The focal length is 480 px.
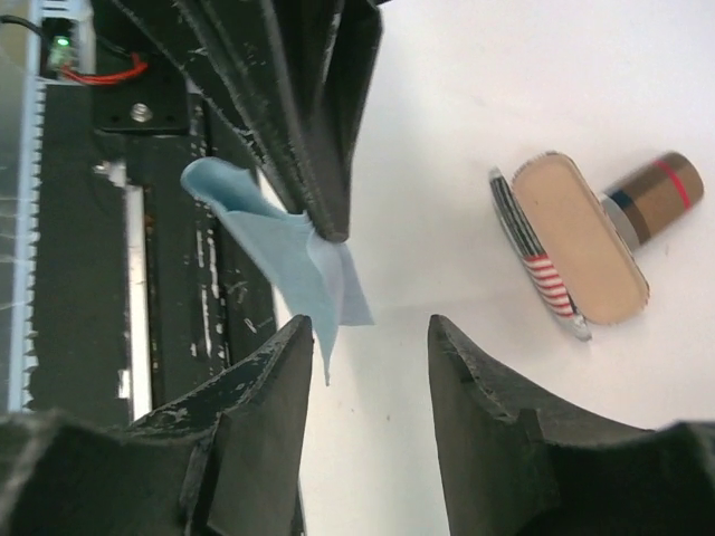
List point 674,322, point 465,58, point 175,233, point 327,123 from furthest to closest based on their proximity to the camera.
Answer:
point 465,58, point 674,322, point 175,233, point 327,123

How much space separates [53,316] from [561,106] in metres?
0.499

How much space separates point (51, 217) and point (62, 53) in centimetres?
14.8

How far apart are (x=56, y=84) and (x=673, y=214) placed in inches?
21.44

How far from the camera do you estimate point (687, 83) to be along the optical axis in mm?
566

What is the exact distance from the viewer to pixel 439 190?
42.8 centimetres

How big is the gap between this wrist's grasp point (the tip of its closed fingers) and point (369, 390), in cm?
21.3

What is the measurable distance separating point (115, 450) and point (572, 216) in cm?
43.2

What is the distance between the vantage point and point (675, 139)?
524mm

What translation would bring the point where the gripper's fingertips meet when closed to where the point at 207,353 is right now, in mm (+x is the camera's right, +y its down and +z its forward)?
(-107, 42, 185)

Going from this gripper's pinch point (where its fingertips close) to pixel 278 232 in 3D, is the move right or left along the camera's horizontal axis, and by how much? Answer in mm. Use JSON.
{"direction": "left", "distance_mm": 28}

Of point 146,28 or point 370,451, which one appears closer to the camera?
point 146,28

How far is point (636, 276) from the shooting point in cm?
38.2

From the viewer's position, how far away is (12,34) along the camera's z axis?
1.278ft

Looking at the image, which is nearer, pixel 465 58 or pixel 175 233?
pixel 175 233

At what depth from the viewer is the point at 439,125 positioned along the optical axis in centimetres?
45.5

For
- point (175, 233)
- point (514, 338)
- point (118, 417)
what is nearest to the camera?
point (118, 417)

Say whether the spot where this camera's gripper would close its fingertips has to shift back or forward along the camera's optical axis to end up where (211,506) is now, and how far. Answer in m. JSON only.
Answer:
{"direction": "back", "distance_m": 0.090}

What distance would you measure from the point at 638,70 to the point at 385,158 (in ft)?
1.179

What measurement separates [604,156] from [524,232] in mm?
196

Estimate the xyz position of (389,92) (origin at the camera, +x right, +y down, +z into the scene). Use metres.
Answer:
(0.031, -0.168, 0.457)

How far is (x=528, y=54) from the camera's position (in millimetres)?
521

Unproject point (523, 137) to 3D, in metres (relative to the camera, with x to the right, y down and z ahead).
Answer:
(0.166, -0.130, 0.473)

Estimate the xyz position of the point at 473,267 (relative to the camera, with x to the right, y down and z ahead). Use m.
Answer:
(0.099, 0.000, 0.406)

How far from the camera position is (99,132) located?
1.227ft

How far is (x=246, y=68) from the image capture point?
126 millimetres

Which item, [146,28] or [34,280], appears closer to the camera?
[146,28]
